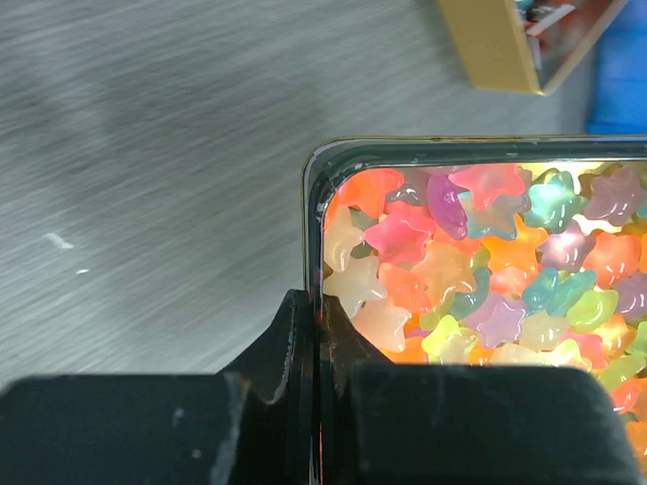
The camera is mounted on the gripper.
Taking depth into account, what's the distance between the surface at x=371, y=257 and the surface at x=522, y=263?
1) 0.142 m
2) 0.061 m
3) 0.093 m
2
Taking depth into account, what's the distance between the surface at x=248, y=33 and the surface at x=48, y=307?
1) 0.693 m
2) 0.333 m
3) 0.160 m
3
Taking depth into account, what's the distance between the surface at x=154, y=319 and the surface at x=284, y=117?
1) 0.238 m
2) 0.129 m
2
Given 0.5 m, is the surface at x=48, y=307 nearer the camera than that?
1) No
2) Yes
2
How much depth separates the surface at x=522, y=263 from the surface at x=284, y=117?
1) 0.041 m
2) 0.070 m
2
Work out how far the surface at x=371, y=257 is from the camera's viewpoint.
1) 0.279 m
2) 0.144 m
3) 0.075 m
2
